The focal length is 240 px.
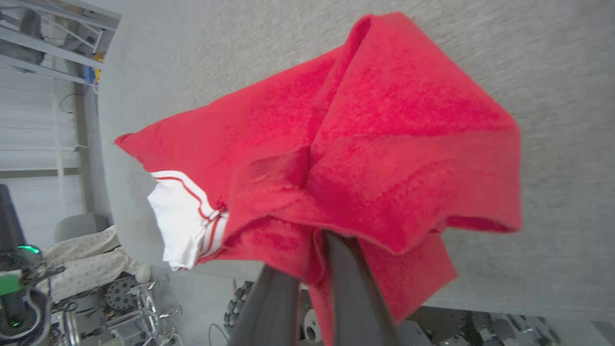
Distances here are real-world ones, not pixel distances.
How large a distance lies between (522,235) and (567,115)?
6.1 centimetres

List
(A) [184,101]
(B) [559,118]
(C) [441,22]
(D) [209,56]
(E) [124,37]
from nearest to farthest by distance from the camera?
(B) [559,118], (C) [441,22], (D) [209,56], (A) [184,101], (E) [124,37]

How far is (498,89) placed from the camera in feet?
0.372

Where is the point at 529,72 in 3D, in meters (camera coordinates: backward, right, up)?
(-0.106, 0.104, 0.047)

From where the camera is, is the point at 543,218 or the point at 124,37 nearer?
the point at 543,218

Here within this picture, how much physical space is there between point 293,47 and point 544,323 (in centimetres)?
22.9

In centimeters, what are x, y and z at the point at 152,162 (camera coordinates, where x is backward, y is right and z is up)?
(-28.8, -19.1, 1.1)

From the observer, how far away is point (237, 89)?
21.1 cm

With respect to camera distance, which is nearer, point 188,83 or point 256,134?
point 256,134

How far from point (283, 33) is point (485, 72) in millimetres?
137

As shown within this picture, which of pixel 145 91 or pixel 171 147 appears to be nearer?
pixel 171 147

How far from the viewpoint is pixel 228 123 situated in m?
0.209

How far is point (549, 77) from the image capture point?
0.336 feet

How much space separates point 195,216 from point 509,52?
265 mm

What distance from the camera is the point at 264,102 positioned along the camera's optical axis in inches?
7.41

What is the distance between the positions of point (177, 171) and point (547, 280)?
30.6cm

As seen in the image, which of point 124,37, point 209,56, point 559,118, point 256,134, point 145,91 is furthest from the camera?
point 124,37

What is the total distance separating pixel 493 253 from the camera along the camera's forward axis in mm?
125

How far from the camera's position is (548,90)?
0.103 m

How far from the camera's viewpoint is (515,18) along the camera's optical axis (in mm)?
106

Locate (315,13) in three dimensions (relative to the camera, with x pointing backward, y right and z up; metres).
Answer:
(-0.163, 0.006, 0.111)

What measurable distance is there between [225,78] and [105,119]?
370mm

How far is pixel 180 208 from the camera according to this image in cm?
25.0
